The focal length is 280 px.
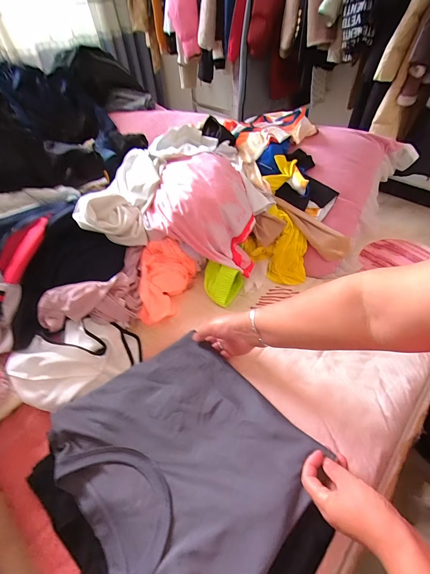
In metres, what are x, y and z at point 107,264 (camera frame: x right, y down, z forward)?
(-0.232, -0.049, 0.603)

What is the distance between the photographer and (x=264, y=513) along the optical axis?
364mm

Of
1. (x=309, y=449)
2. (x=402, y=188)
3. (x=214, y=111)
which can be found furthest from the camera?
(x=214, y=111)

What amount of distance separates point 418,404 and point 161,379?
1.523 ft

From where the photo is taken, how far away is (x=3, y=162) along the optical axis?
0.767m

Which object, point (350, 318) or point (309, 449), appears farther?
point (309, 449)

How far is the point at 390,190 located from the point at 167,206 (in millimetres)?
1673

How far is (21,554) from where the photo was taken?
35.5cm

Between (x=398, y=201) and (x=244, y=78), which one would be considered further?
(x=398, y=201)

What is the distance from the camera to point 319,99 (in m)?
1.485

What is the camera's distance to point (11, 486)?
41.4 cm

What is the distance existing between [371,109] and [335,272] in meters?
0.838

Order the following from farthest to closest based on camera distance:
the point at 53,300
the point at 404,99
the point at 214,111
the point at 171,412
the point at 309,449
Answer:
1. the point at 214,111
2. the point at 404,99
3. the point at 53,300
4. the point at 171,412
5. the point at 309,449

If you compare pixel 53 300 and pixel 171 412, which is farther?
pixel 53 300

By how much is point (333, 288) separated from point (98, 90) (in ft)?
3.960

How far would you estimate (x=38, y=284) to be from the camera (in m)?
0.576

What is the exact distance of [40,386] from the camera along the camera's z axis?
47.9 centimetres

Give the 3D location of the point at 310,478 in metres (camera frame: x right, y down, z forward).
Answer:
(0.126, 0.253, 0.370)

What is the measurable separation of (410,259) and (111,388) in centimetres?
75.6

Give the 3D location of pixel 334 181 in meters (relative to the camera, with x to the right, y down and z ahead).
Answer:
(0.301, -0.265, 0.704)

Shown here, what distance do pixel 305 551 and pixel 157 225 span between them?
1.883 feet

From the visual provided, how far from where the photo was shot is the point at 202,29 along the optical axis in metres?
1.460

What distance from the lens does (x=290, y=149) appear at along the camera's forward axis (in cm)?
73.4
